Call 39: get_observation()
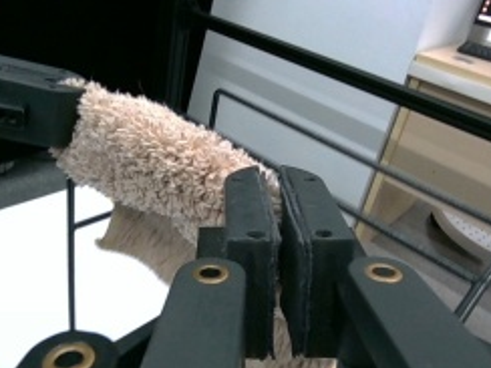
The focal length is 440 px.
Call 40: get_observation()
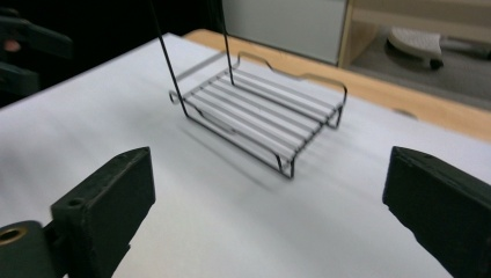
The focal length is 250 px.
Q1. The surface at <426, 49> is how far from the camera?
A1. 142.7 cm

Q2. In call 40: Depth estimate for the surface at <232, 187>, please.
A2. 29.3 cm

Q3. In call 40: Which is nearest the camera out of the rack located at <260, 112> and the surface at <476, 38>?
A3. the rack located at <260, 112>

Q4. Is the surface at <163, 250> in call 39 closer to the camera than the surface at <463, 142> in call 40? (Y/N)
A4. Y

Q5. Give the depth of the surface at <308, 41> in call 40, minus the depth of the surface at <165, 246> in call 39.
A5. 134.0 cm

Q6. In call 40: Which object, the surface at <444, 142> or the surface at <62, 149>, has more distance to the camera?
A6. the surface at <62, 149>

